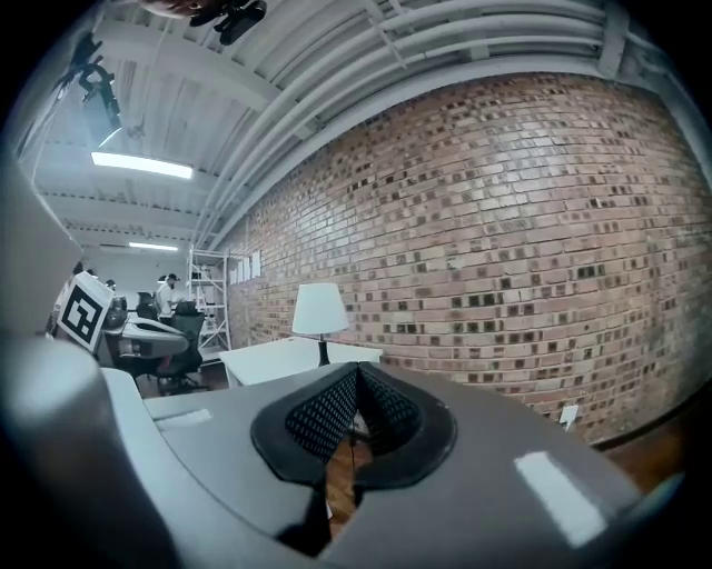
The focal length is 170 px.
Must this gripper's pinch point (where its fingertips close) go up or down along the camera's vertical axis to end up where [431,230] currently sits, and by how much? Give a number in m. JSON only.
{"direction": "up", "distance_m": 0.297}

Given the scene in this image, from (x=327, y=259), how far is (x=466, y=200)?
35.21 inches

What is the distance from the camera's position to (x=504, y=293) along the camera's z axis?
0.588 meters

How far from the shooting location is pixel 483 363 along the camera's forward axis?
613 millimetres

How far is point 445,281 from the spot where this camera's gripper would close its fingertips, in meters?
0.750

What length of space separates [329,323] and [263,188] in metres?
2.131

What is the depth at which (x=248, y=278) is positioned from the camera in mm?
1872

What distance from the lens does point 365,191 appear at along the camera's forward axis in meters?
0.986

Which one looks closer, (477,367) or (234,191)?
(477,367)

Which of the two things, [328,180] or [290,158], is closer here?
[328,180]

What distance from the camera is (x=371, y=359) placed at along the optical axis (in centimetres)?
78.1

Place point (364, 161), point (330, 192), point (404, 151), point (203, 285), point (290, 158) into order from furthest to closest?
point (203, 285)
point (290, 158)
point (330, 192)
point (364, 161)
point (404, 151)

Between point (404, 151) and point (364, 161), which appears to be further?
point (364, 161)

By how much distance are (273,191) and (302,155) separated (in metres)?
0.542

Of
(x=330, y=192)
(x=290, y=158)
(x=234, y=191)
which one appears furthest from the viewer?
(x=234, y=191)

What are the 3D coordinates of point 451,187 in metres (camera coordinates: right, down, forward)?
(0.459, -0.463, 0.713)

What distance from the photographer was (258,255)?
68.03 inches

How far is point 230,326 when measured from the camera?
2.313 m

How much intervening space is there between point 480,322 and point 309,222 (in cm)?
128.6

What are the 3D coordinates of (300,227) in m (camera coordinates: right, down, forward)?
(-0.482, -0.438, 1.316)

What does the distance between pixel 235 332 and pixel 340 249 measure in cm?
235.1

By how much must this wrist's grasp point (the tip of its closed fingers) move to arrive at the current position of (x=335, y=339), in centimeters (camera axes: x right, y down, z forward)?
(-15.1, 34.6, 97.3)

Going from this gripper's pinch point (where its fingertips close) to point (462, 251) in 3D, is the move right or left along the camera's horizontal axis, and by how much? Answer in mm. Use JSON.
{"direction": "right", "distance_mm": 479}

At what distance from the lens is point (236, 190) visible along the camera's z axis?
5.753 ft

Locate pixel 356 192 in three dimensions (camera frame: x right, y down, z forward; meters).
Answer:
(-0.016, -0.570, 1.022)

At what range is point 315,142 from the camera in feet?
4.245

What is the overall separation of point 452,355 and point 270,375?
2.667 feet
